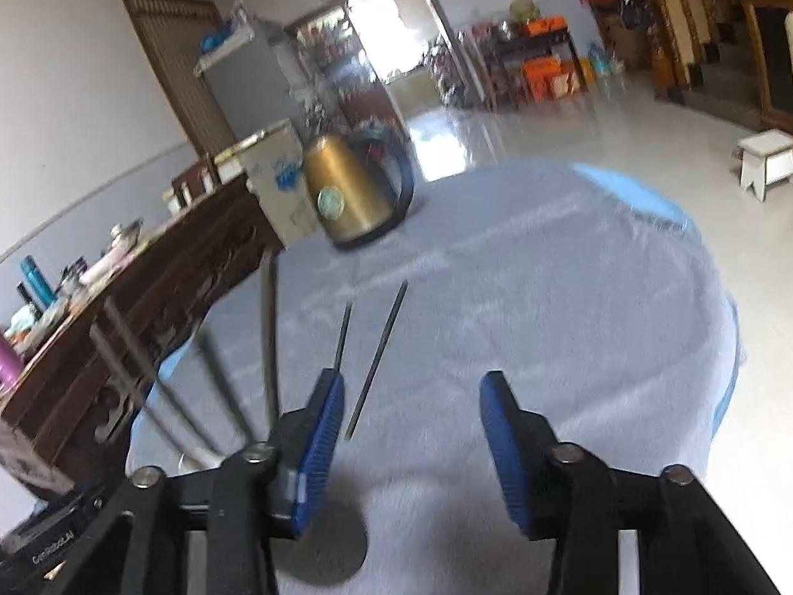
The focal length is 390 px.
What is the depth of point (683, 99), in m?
2.145
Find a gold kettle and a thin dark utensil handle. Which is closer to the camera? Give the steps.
Gold kettle: at (357, 203), depth ≈ 66.0 cm
Thin dark utensil handle: at (402, 288), depth ≈ 51.4 cm
Compare the depths: 51.4 < 66.0
Answer: thin dark utensil handle
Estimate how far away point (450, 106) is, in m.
4.615
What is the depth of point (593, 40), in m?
3.729
